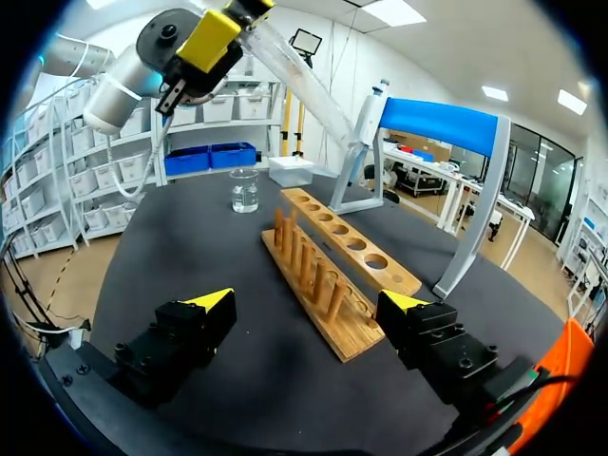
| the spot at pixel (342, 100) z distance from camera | 244.8cm |
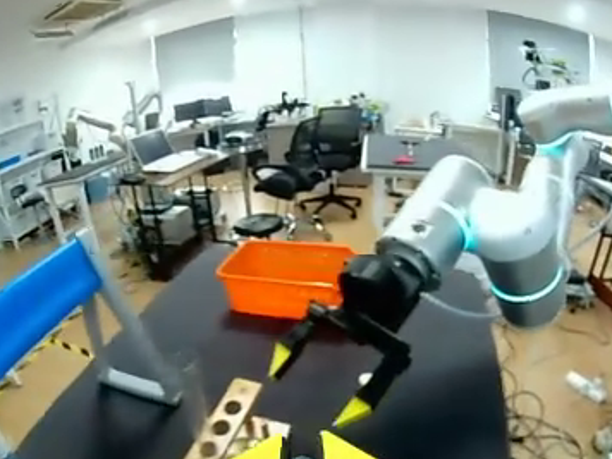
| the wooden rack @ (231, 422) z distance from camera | 34.3cm |
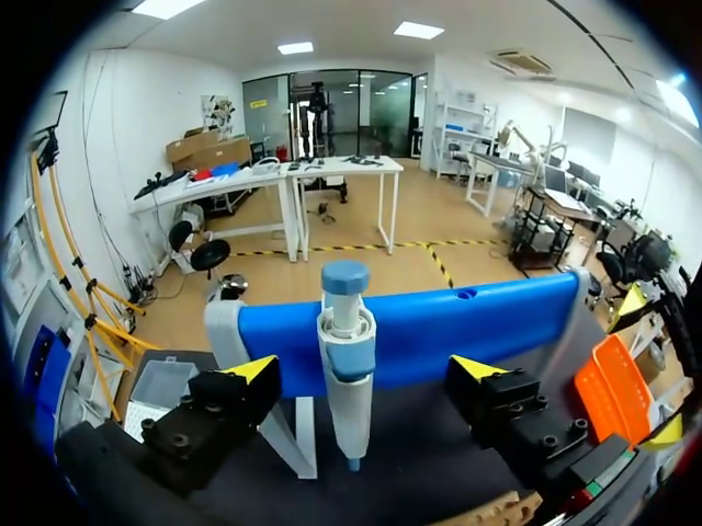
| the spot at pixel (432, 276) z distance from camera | 175.2cm |
